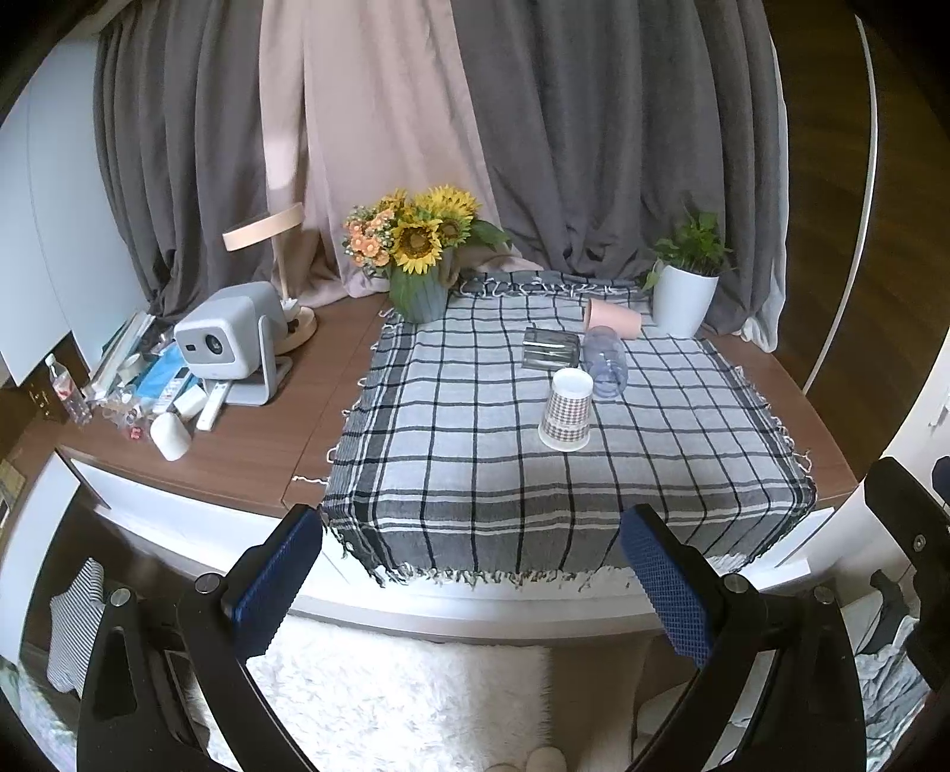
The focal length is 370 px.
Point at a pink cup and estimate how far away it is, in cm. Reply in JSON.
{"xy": [621, 320], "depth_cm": 63.9}
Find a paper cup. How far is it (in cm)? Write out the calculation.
Pixel: (565, 421)
Endpoints: (562, 451), (568, 368)
Size in the image = √((568 − 562)² + (451 − 368)²) = 83 px
Physical size ≈ 10.9 cm
Distance from the camera = focal length × physical size ÷ size in the image = 370 × 10.9 ÷ 83 = 48.6 cm
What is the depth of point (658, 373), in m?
0.59
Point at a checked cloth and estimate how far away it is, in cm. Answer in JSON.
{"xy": [443, 478], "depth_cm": 44.8}
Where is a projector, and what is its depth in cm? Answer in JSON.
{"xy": [225, 339], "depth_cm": 46.1}
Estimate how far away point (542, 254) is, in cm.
81.9
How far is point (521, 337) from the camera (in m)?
0.69
